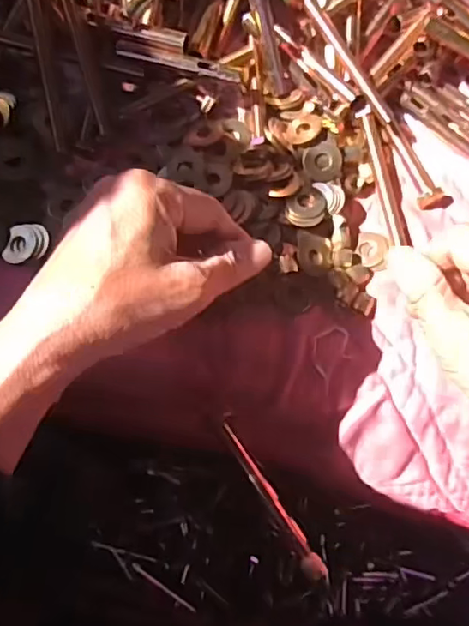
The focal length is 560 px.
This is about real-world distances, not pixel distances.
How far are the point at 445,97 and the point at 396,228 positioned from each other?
108 millimetres

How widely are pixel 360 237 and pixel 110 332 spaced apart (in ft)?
0.679

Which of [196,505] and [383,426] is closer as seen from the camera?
[383,426]

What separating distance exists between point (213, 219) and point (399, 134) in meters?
0.187

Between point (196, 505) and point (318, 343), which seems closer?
point (318, 343)

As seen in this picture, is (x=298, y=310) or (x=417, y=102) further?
(x=417, y=102)

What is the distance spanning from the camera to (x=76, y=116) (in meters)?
0.375

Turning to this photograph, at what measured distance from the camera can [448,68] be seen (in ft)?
1.319

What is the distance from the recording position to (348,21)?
398 millimetres

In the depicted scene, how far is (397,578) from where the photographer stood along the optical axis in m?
0.729

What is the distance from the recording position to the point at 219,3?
392 millimetres

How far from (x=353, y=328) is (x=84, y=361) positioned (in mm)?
181

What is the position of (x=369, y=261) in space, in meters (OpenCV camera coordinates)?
(0.087, -0.033, 0.369)

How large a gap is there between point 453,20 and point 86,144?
0.254 metres

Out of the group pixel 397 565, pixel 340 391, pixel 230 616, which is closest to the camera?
pixel 340 391

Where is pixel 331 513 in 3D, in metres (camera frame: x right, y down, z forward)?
(0.119, 0.246, 0.681)

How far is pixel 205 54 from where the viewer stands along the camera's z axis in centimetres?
38.7

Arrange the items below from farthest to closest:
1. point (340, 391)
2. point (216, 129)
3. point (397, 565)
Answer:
point (397, 565)
point (216, 129)
point (340, 391)

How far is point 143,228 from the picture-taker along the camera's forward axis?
0.242m

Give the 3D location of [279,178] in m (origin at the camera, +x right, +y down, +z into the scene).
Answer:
(0.029, -0.086, 0.369)

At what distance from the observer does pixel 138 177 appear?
0.247m

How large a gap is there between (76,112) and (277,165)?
0.136 metres

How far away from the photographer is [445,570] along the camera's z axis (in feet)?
2.463
